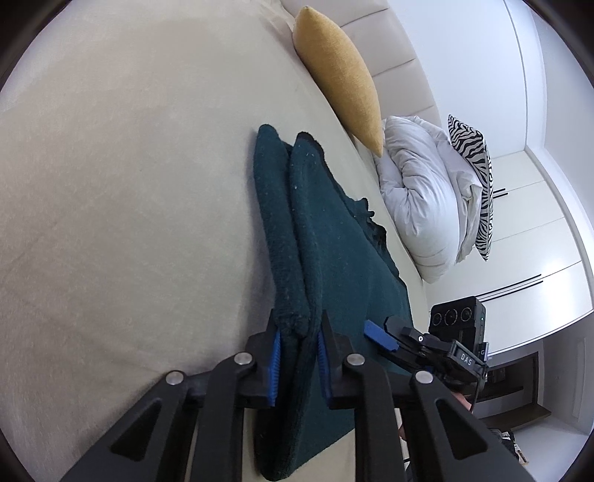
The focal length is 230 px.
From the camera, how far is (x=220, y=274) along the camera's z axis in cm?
10.0

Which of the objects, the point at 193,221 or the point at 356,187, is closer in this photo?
the point at 193,221

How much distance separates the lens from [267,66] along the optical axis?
215mm

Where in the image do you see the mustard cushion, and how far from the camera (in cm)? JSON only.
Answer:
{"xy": [340, 78], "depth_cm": 36.9}

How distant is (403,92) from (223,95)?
173.7 cm

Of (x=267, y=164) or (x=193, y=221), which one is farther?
(x=267, y=164)

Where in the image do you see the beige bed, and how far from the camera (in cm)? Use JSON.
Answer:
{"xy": [130, 167], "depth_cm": 6.9}

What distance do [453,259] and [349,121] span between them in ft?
2.311

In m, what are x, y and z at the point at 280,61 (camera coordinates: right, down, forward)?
(-0.028, -0.306, 0.260)

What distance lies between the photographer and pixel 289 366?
10.6 centimetres

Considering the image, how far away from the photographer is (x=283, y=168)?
15.9cm

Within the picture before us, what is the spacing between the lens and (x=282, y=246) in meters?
0.126

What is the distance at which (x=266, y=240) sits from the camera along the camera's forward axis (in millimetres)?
130

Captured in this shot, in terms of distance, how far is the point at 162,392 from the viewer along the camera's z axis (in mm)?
55

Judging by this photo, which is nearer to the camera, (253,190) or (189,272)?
(189,272)

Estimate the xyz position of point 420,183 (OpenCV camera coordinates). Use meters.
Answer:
(0.373, -0.222, 0.596)

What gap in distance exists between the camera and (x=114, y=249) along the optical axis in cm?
6.0

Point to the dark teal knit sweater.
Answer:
(334,230)

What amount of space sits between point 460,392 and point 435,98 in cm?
211.1

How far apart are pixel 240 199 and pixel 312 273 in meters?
0.060
